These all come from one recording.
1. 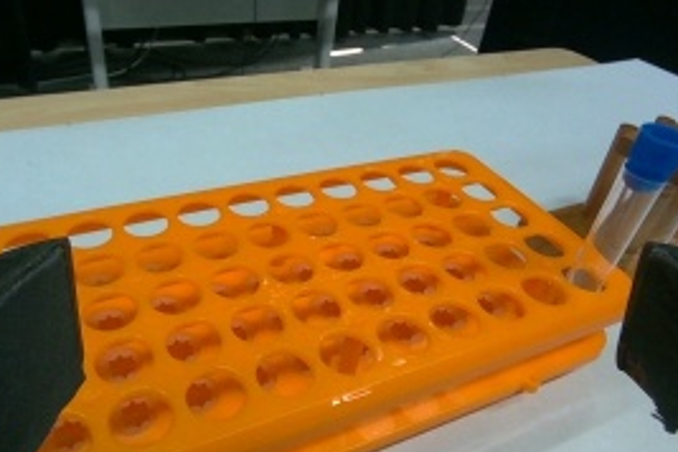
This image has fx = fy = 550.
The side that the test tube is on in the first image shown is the right.
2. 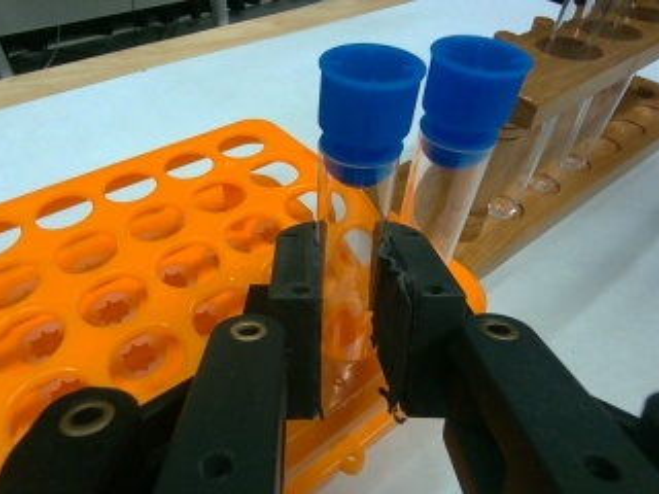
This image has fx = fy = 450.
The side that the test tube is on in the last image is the right.
